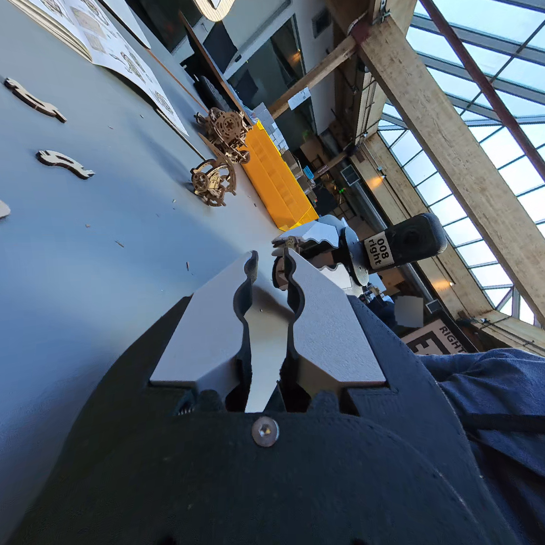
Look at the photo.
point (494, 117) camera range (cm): 454.7
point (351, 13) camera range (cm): 384.6
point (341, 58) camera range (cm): 406.5
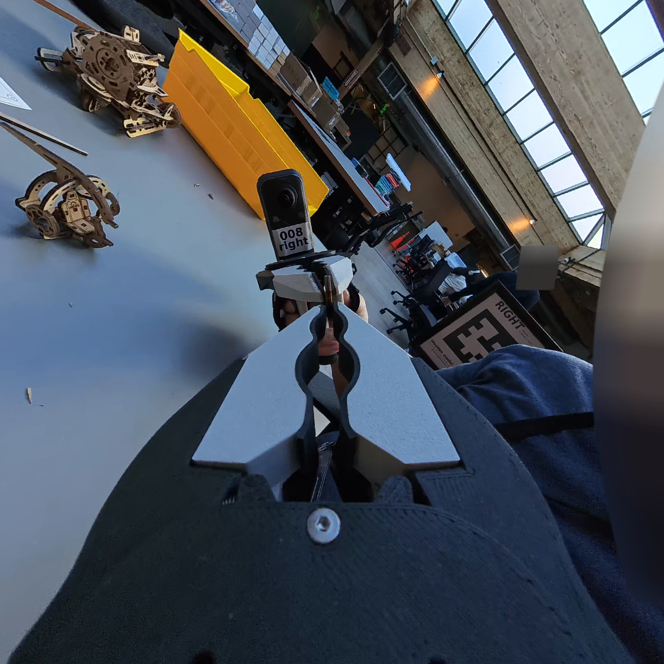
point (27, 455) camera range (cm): 14.0
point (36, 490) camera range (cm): 13.6
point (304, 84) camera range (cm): 384.3
